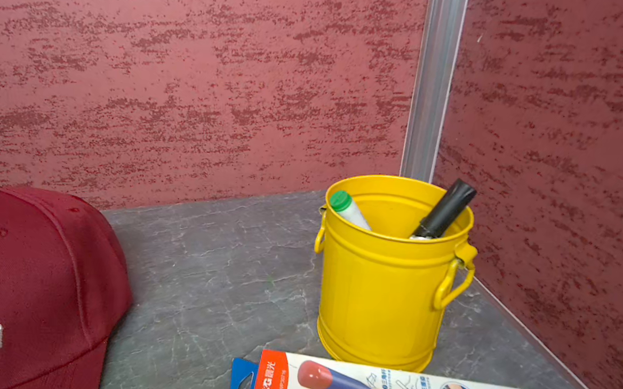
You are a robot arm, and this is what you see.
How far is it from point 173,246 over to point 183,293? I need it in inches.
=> About 3.2 inches.
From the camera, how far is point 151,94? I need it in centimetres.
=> Estimated at 42.5 centimetres.
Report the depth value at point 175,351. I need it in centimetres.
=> Approximately 27.2 centimetres.
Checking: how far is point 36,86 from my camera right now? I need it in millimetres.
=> Depth: 385 millimetres.
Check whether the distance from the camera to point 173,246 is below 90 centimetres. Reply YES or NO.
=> YES.
